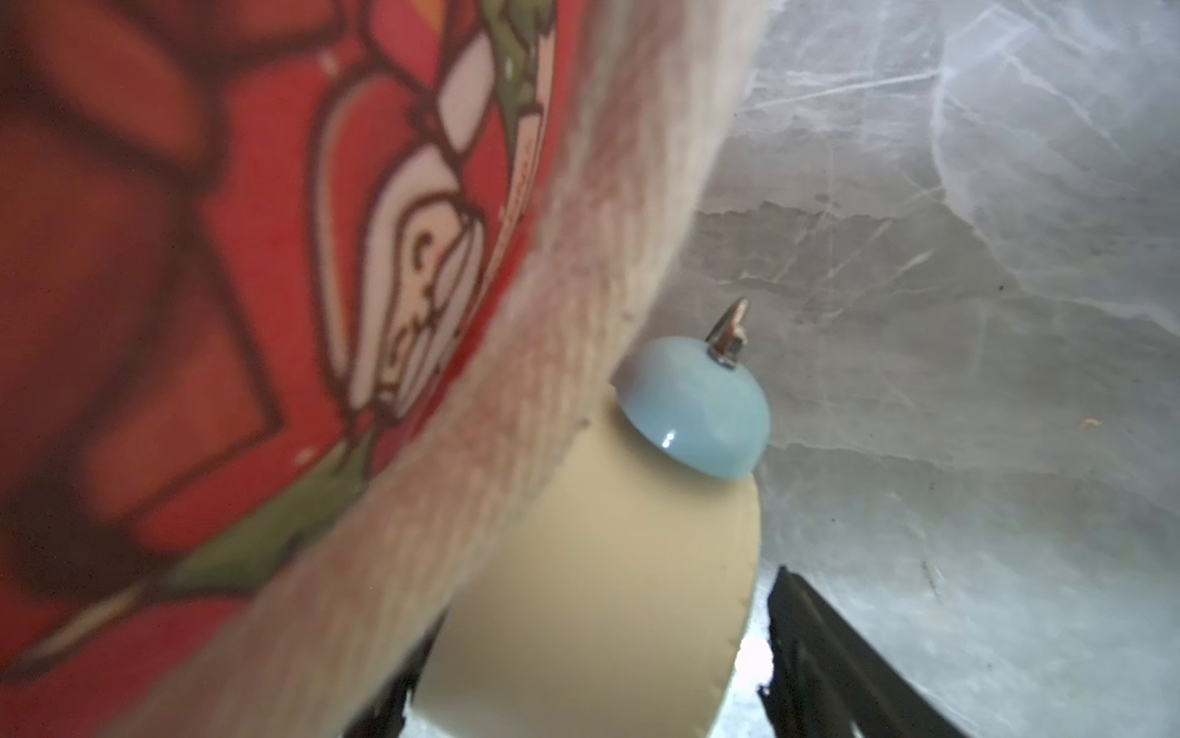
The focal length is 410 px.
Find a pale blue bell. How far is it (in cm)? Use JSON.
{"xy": [696, 415], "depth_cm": 7.9}
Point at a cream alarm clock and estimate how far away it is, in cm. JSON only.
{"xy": [606, 575], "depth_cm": 7.2}
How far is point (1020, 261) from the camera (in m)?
0.141
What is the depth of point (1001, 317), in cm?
14.0
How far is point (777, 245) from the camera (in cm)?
15.2
